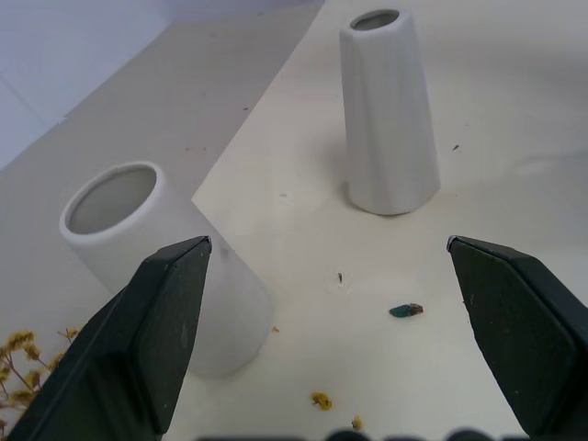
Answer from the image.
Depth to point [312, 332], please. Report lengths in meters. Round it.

0.25 m.

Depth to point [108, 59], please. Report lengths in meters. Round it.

0.71 m.

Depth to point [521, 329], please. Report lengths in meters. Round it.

0.07 m.

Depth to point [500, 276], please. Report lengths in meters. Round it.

0.08 m.

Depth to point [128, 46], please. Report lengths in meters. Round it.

0.75 m.

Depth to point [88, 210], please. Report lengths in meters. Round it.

0.18 m.

